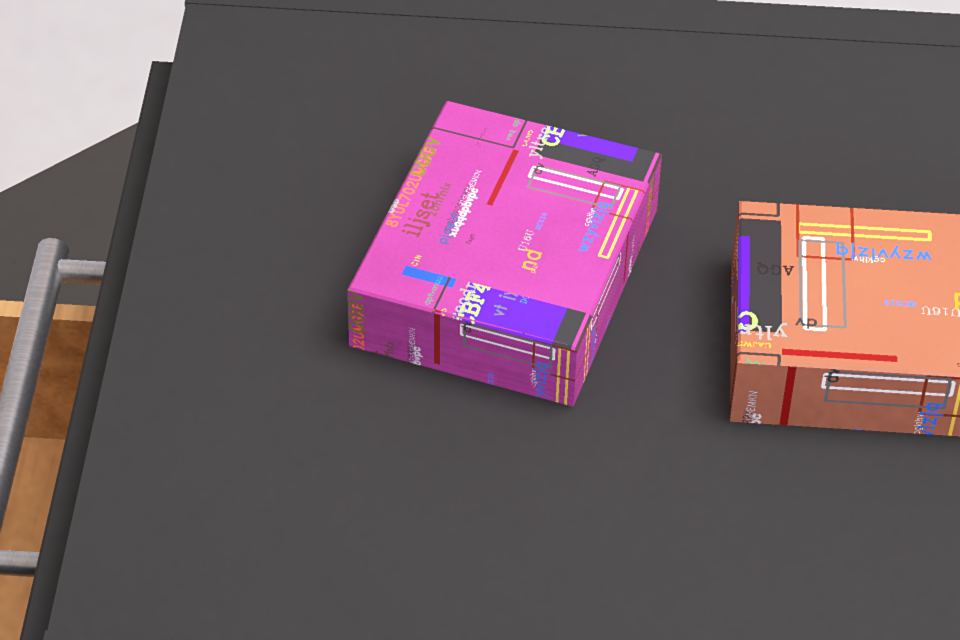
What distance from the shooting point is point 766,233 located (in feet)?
2.582

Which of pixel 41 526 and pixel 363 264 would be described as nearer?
pixel 363 264

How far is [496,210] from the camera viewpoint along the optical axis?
0.794m

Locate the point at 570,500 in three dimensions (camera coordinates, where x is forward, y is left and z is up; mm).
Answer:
(752, -26, -52)

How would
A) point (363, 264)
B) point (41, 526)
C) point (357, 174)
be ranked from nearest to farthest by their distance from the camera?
point (363, 264) → point (357, 174) → point (41, 526)

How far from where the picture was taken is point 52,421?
1.040 metres

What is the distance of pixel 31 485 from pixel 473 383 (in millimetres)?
308

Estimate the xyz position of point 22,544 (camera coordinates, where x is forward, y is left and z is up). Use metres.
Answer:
(1.012, 0.177, -0.087)

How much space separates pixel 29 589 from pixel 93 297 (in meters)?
0.303

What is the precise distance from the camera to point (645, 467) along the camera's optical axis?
0.761m

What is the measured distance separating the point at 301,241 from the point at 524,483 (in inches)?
4.68

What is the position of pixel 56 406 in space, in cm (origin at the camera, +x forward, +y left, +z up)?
(103.2, 16.8, -3.4)

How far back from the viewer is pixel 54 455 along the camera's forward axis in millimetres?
1042

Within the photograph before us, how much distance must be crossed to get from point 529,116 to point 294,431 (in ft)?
0.504

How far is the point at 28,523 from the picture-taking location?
1019 mm

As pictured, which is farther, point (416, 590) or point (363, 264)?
point (363, 264)

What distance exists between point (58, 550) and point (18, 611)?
23.9 cm

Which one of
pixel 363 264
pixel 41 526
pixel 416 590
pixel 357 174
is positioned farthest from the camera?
pixel 41 526

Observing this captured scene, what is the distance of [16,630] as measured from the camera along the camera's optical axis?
0.984m

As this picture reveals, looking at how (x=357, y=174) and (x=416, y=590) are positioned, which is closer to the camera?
(x=416, y=590)

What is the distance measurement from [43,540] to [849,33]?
1.071 feet

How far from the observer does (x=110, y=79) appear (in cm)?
241.8

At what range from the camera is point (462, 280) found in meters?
0.774
